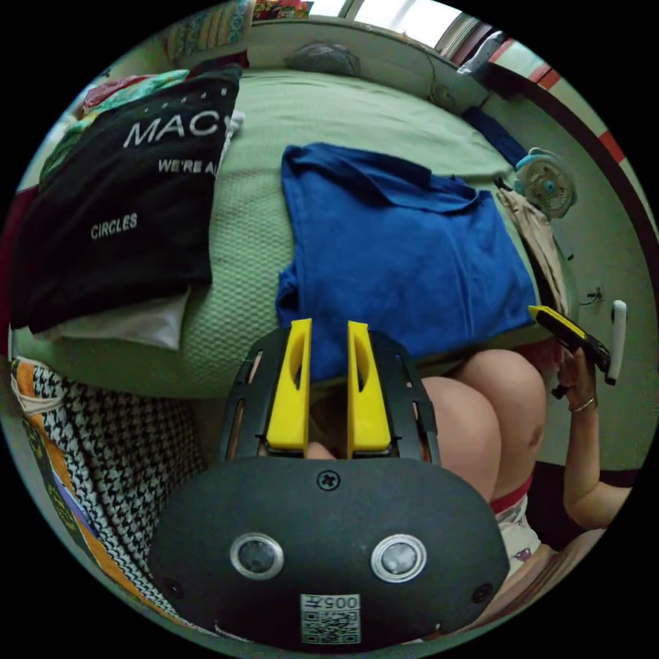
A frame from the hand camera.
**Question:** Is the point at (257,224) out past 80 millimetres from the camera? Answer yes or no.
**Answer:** Yes

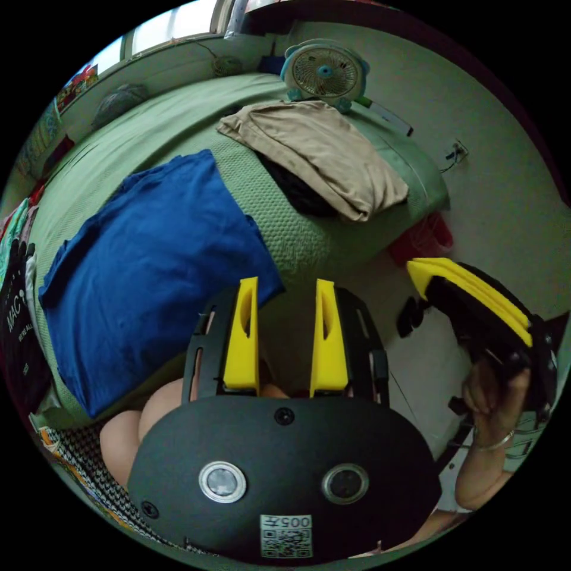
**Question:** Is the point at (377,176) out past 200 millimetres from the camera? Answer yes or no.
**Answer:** Yes

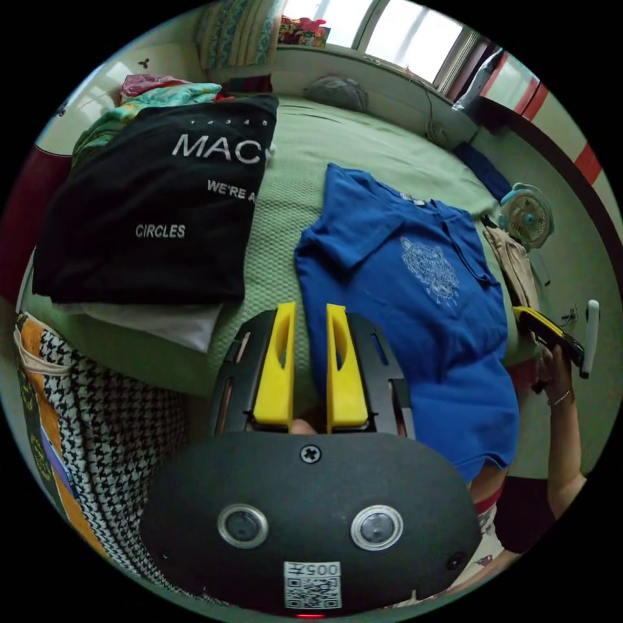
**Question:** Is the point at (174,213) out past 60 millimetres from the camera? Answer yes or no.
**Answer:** Yes

